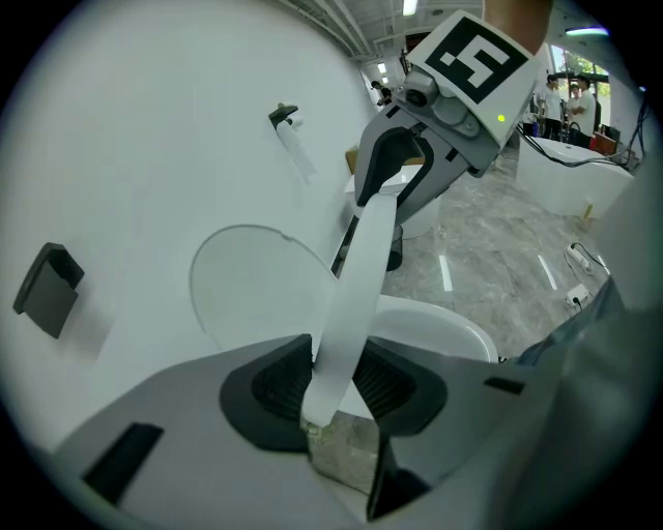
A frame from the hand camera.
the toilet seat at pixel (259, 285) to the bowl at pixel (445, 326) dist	51 centimetres
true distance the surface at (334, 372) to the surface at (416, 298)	91 centimetres
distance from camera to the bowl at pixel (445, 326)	37 centimetres
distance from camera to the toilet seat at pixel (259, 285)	32 centimetres
